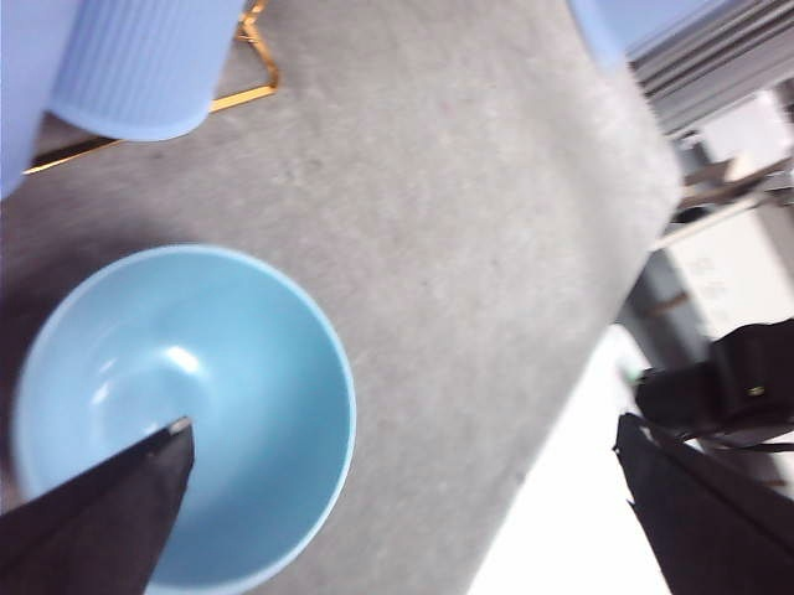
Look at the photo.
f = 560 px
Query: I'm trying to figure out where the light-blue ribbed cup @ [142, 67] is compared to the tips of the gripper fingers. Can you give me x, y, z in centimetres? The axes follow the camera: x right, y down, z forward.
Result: (-9.4, -11.1, 7.7)
